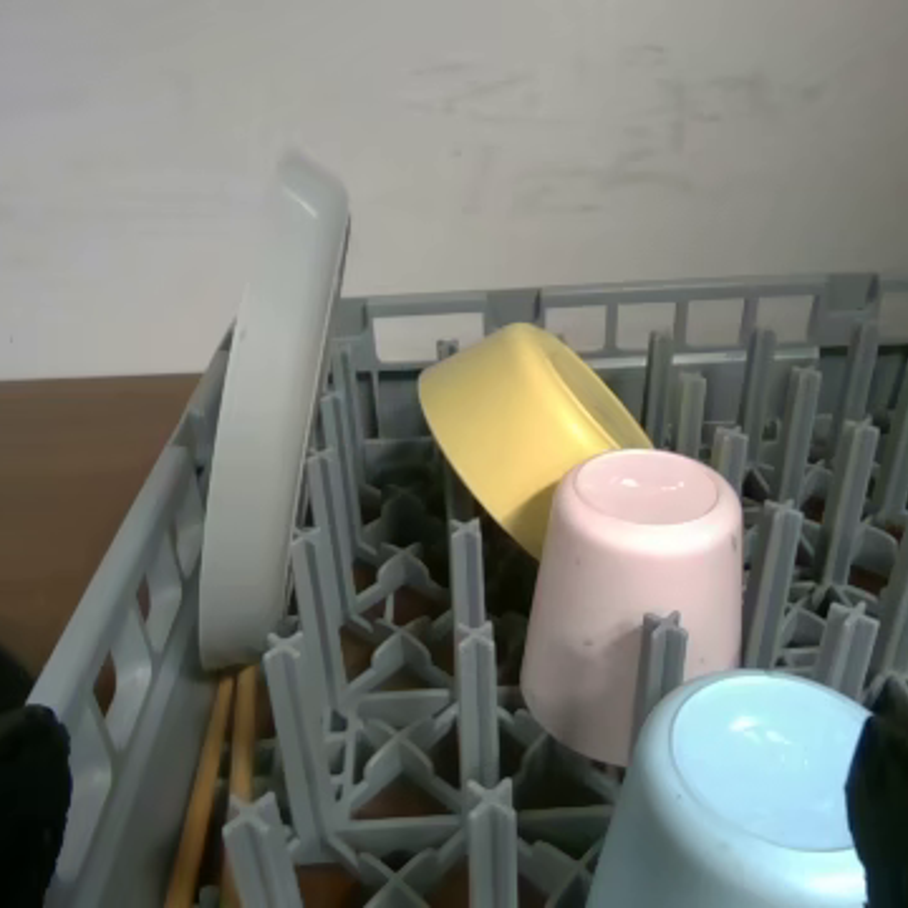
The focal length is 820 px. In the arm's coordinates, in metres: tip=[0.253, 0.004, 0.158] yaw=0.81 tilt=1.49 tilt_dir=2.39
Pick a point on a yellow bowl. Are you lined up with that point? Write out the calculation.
Yellow bowl: at (525, 414)
Spot straight below the gripper: below the picture
Error right in the picture: about 0.022 m
Error up in the picture: about 0.209 m
Picture right, in the arm's axes = (cos(yaw), sin(yaw)) = (cos(0.81), sin(0.81)) = (0.689, 0.724)
Picture up, in the arm's axes = (-sin(yaw), cos(yaw)) = (-0.724, 0.689)
Move = error right * picture right + error up * picture up = 0.022 * (0.689, 0.724) + 0.209 * (-0.724, 0.689) = (-0.136, 0.160) m
Goal = tip + move = (0.253, 0.004) + (-0.136, 0.160) = (0.117, 0.164) m
Distance to move = sqrt((-0.136)^2 + 0.160^2) = 0.210 m
Lined up (within 0.02 m)? 0.210 >= 0.02, so no
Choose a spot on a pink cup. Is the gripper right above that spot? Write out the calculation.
Pink cup: at (644, 533)
Spot straight below the gripper: below the picture
Error right in the picture: about 0.052 m
Error up in the picture: about 0.137 m
Picture right, in the arm's axes = (cos(yaw), sin(yaw)) = (cos(0.81), sin(0.81)) = (0.689, 0.724)
Picture up, in the arm's axes = (-sin(yaw), cos(yaw)) = (-0.724, 0.689)
Move = error right * picture right + error up * picture up = 0.052 * (0.689, 0.724) + 0.137 * (-0.724, 0.689) = (-0.063, 0.132) m
Goal = tip + move = (0.253, 0.004) + (-0.063, 0.132) = (0.190, 0.136) m
Distance to move = sqrt((-0.063)^2 + 0.132^2) = 0.146 m
Lined up (within 0.02 m)? 0.146 >= 0.02, so no
